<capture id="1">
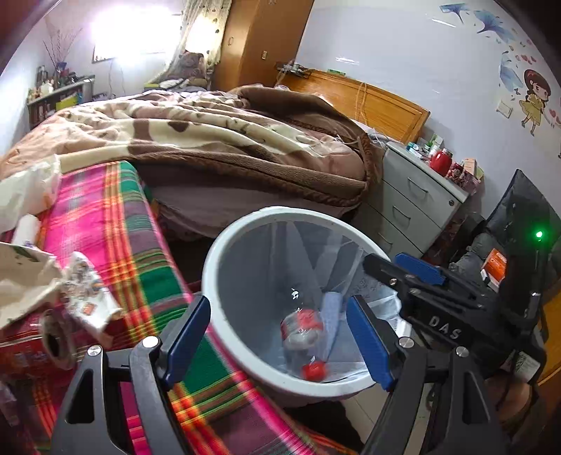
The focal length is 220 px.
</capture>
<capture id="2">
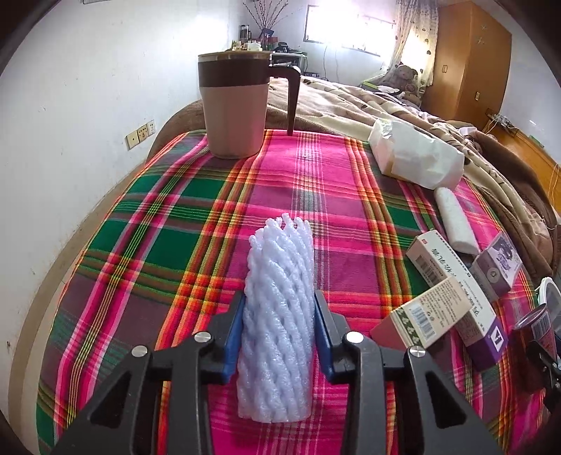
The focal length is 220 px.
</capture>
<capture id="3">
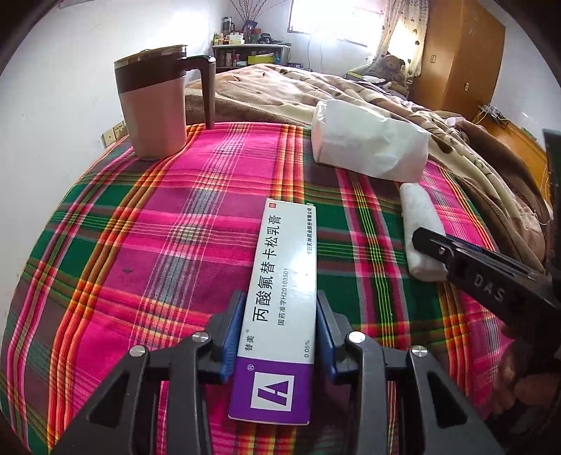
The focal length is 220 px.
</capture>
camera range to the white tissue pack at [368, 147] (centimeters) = 19.2
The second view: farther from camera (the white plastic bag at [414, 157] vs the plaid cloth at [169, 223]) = white plastic bag
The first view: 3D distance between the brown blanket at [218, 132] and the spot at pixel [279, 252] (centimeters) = 43.9
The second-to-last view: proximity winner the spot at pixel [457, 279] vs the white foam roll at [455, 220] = spot at pixel [457, 279]
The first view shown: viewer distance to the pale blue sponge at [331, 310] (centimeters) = 33.1
